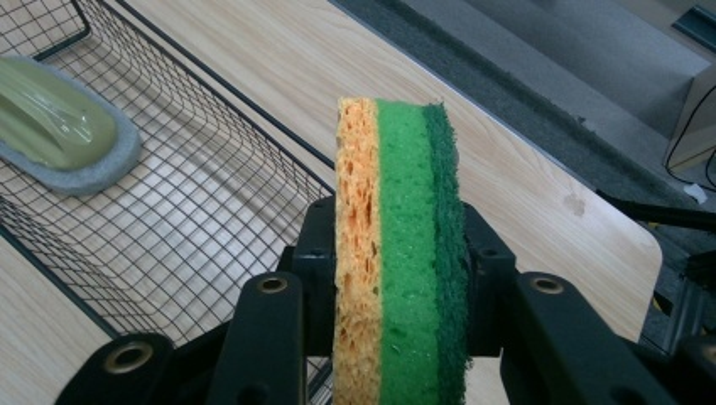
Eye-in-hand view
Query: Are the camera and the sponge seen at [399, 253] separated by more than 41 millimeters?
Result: yes
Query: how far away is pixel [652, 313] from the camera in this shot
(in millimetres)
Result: around 1064 millimeters
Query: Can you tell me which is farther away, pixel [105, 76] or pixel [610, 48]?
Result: pixel [610, 48]
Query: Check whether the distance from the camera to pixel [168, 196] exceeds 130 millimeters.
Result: yes
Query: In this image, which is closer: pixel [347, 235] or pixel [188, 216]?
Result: pixel [347, 235]
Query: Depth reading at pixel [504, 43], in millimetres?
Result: around 1368 millimeters
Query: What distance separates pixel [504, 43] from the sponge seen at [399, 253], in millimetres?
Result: around 1530 millimeters
